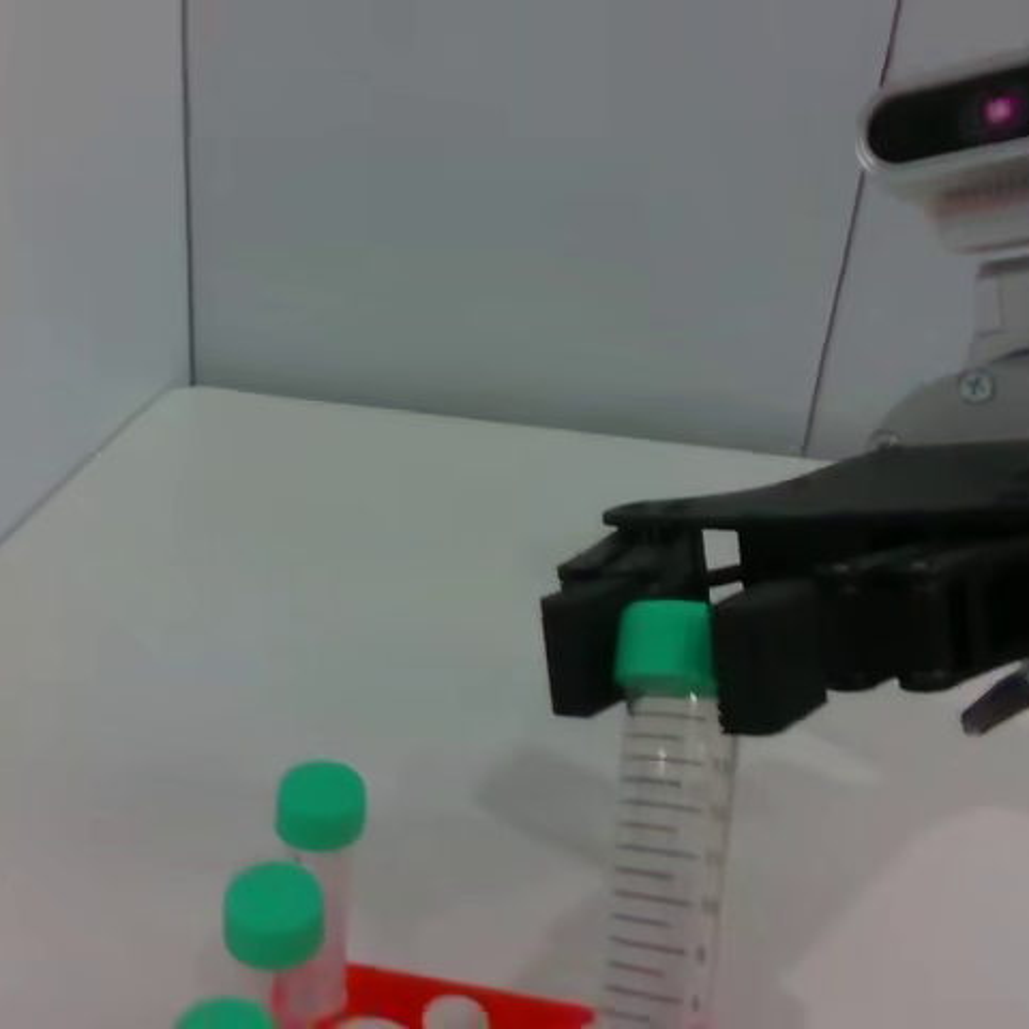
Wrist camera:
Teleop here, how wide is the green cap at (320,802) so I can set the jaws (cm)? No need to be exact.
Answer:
2 cm
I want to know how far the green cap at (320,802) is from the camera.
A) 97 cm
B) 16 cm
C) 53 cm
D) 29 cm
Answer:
D)
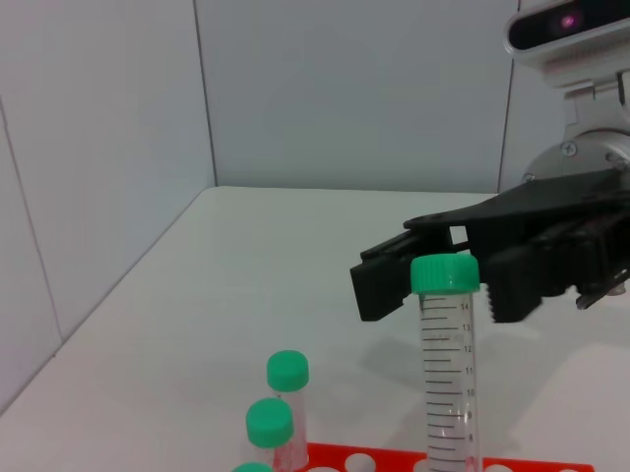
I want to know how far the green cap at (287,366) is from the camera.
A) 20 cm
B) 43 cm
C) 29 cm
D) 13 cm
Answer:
C)
